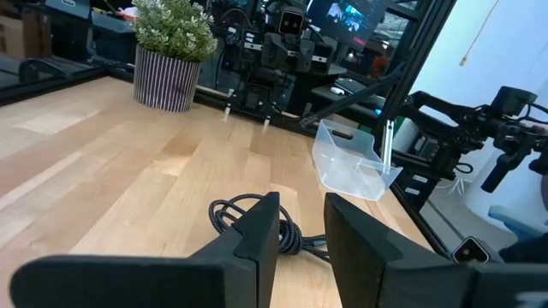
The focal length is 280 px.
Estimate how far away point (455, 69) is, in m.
2.376
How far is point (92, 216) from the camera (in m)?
0.295
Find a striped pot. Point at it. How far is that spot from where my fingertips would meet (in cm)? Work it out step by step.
Where the fingertips would meet: at (302, 205), depth ≈ 11.0 cm
Striped pot: at (166, 75), depth ≈ 58.0 cm
Ahead = object depth − fingertip depth = 58.0 − 11.0 = 47.0 cm
Right of the fingertips ≈ -24.1 cm
Down from the fingertips ≈ -19.0 cm
Distance = √(ahead² + right² + down²) = √(47.0² + (-24.1)² + (-19.0)²) = 56.1 cm
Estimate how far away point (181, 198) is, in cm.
36.8
